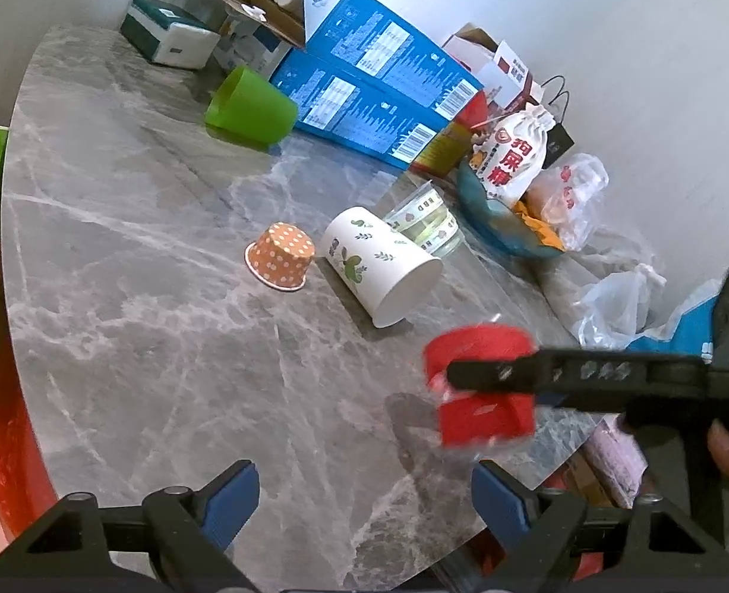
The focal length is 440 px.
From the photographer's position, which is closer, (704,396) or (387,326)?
(704,396)

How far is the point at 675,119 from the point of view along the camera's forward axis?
2.792 feet

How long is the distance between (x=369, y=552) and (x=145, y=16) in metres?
0.652

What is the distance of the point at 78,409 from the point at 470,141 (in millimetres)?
776

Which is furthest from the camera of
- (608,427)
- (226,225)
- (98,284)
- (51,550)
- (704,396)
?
(608,427)

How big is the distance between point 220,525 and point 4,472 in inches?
15.37

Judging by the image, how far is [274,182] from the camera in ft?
1.366

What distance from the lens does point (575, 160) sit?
677 millimetres

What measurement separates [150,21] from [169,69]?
3.37 inches

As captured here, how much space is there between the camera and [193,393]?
205 millimetres

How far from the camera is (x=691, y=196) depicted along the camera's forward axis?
842 mm

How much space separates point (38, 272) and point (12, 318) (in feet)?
0.116

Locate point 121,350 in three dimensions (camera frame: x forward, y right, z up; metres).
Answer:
(0.195, -0.120, -0.023)

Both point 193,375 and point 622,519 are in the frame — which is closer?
point 622,519

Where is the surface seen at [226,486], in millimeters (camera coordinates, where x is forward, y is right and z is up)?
(107, -38, -50)

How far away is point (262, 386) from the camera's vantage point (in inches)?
9.27

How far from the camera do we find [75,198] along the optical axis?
0.242 m

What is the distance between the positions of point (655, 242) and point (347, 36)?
85.8cm

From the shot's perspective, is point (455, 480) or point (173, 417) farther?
point (455, 480)

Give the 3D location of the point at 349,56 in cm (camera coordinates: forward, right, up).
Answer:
(49.7, -1.9, 30.2)

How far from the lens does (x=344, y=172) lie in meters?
0.549

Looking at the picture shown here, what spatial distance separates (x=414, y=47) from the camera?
0.526 m

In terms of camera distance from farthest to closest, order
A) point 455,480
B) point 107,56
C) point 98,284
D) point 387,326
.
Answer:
point 107,56 > point 387,326 > point 455,480 > point 98,284
